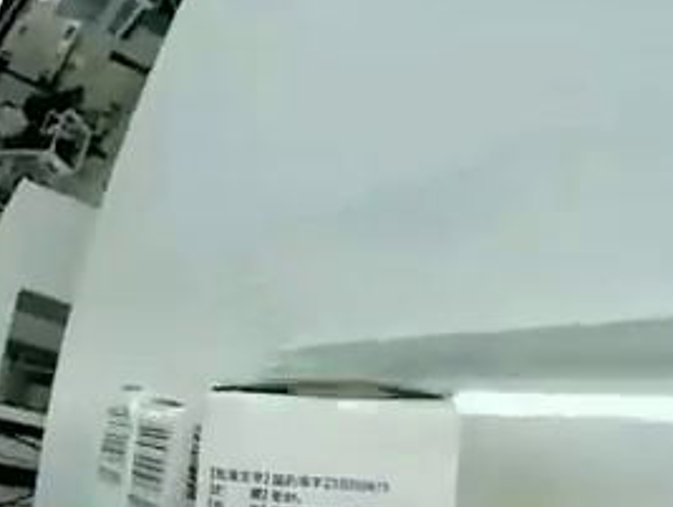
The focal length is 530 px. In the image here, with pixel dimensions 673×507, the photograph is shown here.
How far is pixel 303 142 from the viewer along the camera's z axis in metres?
0.260

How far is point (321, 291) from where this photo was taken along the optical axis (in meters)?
0.208

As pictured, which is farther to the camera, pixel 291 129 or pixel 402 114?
pixel 291 129

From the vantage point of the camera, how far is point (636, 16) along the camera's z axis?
146 mm

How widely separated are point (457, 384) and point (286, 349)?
8.3 centimetres

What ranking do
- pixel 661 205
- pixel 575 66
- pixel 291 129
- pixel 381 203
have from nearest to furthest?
pixel 661 205 < pixel 575 66 < pixel 381 203 < pixel 291 129

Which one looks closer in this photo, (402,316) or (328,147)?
(402,316)

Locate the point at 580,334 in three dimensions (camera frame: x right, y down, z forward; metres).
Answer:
(0.063, 0.019, 0.126)

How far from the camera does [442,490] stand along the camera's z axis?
0.277 feet

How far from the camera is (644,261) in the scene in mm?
121

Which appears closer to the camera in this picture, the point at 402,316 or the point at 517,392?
the point at 517,392

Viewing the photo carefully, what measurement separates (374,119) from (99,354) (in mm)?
280

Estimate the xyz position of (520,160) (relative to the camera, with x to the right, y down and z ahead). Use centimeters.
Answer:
(5.8, -3.1, 16.2)

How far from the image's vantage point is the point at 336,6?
29.6cm

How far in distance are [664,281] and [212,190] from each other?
0.854 feet

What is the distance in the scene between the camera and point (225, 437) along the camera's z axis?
0.088 m

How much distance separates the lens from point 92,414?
0.347m

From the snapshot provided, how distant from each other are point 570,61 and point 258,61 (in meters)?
0.236

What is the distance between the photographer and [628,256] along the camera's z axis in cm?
12.4

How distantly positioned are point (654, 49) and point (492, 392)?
119mm

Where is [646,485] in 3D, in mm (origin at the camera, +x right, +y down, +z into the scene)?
(72, 49, 98)

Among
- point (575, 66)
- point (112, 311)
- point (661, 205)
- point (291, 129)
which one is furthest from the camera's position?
point (112, 311)

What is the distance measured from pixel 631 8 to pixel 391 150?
109 millimetres
